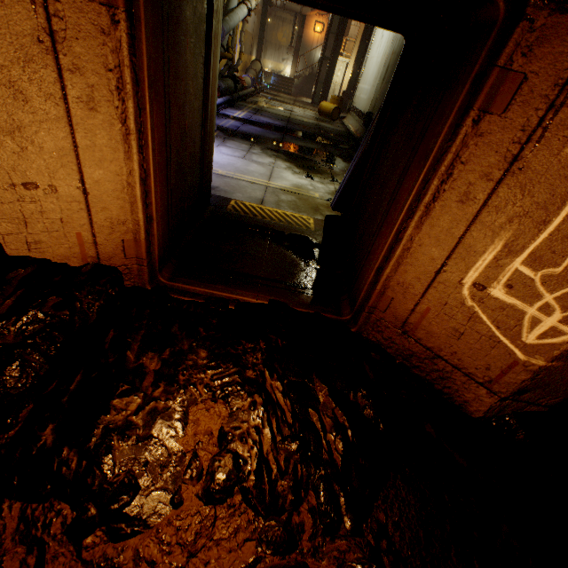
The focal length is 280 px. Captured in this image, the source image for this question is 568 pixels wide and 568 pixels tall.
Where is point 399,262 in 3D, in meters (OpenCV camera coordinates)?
(0.92, -0.17, 2.26)

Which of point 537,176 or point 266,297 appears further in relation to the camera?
point 266,297

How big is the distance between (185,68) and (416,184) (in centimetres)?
211

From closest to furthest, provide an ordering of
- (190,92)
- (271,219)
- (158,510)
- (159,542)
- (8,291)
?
(159,542)
(158,510)
(8,291)
(190,92)
(271,219)

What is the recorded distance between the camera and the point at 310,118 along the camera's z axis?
51.1 feet

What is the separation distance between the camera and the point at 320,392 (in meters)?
2.01

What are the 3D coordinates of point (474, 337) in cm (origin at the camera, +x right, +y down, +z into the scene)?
(142, 40, 211)

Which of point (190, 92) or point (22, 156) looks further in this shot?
point (190, 92)

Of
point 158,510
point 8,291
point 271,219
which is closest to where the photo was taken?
point 158,510

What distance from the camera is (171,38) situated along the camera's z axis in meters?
2.03

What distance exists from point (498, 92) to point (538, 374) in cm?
182

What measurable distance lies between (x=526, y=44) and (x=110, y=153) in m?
2.43

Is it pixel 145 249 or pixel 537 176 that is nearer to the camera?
pixel 537 176

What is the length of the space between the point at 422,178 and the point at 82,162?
2.24 meters

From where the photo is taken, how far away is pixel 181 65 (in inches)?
90.0

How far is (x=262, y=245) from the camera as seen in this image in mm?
3678

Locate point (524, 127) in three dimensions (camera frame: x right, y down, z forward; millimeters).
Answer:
(1322, -859, 1558)

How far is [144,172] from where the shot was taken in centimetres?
205

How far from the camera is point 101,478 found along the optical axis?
1.33 m

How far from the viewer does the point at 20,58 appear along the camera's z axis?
4.61 ft

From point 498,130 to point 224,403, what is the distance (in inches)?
91.0

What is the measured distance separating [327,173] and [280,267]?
5037 millimetres

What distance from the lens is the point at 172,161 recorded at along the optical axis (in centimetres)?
252
